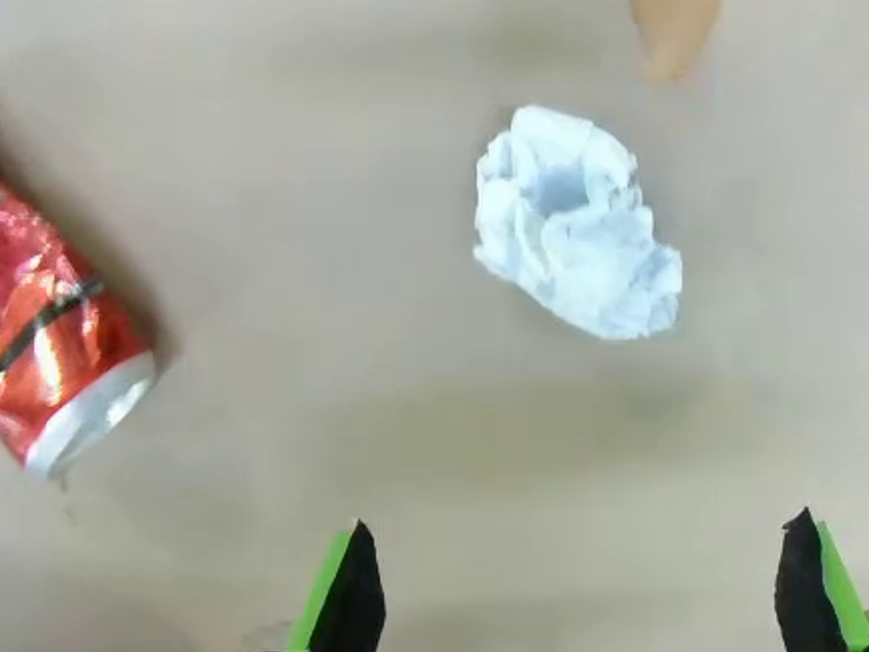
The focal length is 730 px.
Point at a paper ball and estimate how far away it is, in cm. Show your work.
Pixel: (574, 250)
Opposite edges: (482, 157), (681, 290)
Apparent size = √((681 − 482)² + (290 − 157)²) = 239 px
Real size ≈ 6.2 cm
Depth = focal length × real size / apparent size = 730 × 6.2 / 239 = 18.9 cm
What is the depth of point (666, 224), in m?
0.20
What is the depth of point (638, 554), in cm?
22.4
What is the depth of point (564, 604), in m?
0.23
